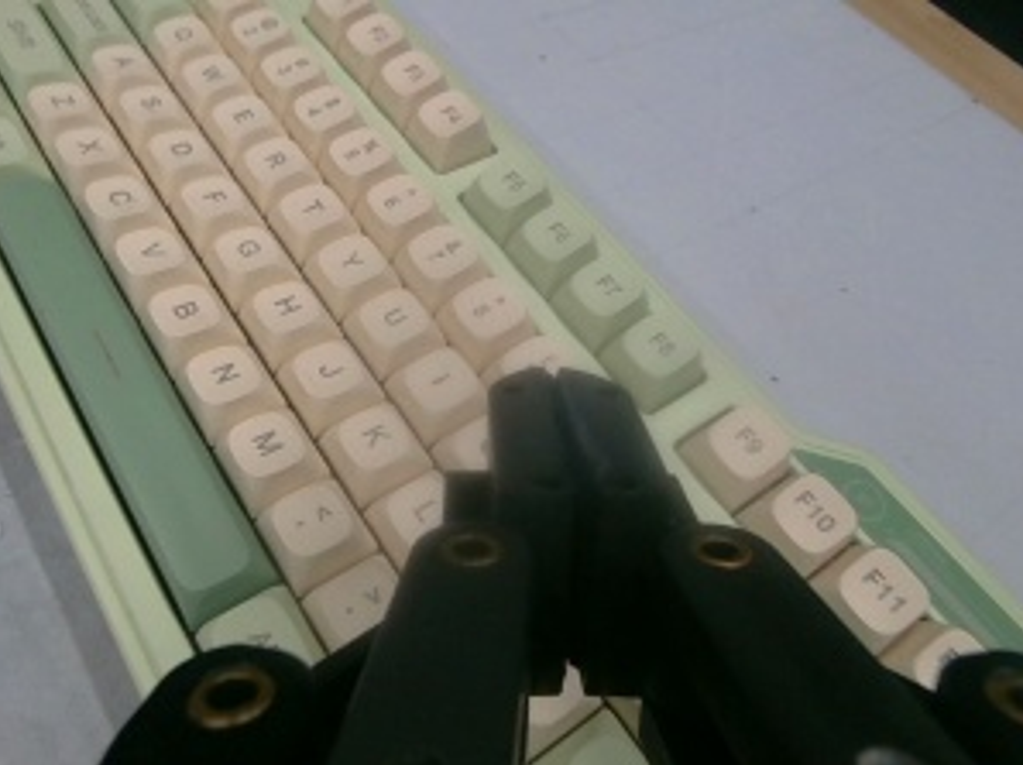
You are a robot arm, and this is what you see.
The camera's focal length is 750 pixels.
Jaw opening for the green space bar @ (214, 567) in m? -> In reality, the green space bar @ (214, 567) is 0.017m wide.
Which is farther out, the green space bar @ (214, 567) or the keyboard @ (269, 248)? -> Of the green space bar @ (214, 567) and the keyboard @ (269, 248), the camera is farther from the keyboard.
Between the keyboard @ (269, 248) and the green space bar @ (214, 567), what's the distance in m? -> Measured point to point, the keyboard @ (269, 248) and the green space bar @ (214, 567) are 0.076m apart.
